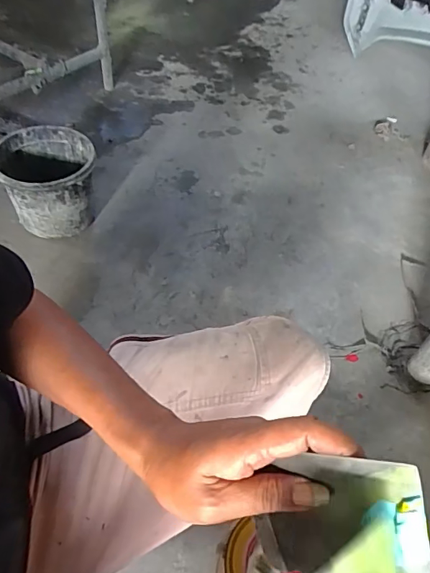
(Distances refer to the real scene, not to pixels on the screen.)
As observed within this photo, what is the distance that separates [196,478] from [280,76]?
1.80 metres

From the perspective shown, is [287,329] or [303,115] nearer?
[287,329]

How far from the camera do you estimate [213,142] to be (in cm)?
150.6

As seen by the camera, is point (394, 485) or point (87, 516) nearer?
point (394, 485)

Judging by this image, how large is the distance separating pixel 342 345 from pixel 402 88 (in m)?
1.25

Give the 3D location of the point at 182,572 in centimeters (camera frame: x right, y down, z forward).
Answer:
(-5.2, 46.2, 71.1)

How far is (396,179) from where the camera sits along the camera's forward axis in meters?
1.44

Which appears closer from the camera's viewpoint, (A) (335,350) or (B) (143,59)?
(A) (335,350)

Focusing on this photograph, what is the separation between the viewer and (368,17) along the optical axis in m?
1.78

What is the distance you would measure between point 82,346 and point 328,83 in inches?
66.10

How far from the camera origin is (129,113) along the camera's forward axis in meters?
1.54

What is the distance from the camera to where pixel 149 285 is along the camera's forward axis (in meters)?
1.08

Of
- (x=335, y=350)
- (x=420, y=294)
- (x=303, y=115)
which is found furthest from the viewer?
(x=303, y=115)

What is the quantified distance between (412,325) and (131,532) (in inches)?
32.88

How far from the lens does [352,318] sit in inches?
42.47

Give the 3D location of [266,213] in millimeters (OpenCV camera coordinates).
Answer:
(143, -203, 1289)

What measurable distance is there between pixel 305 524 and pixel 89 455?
0.28 m

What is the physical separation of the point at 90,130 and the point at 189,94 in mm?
432

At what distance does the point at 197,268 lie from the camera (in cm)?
113.9

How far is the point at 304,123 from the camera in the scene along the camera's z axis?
1.59 m

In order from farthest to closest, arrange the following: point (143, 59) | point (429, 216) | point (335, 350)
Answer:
point (143, 59) > point (429, 216) > point (335, 350)

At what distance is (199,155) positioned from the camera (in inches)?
57.04

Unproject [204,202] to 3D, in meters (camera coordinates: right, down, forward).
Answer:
(-0.029, -0.235, 1.307)
